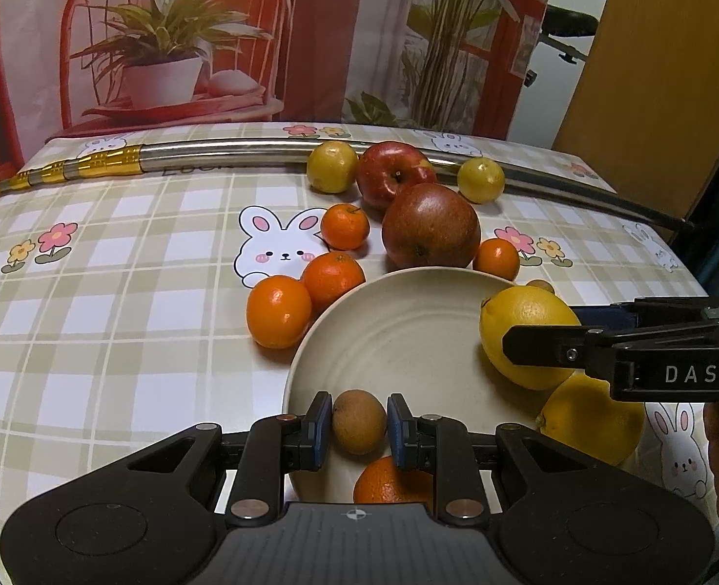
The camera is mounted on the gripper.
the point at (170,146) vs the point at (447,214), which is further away point at (170,146)
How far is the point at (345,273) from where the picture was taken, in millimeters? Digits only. 204
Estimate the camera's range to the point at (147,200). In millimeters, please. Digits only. 276
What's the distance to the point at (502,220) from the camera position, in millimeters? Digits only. 327
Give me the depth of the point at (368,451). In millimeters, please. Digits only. 131
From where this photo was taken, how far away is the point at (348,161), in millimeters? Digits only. 291
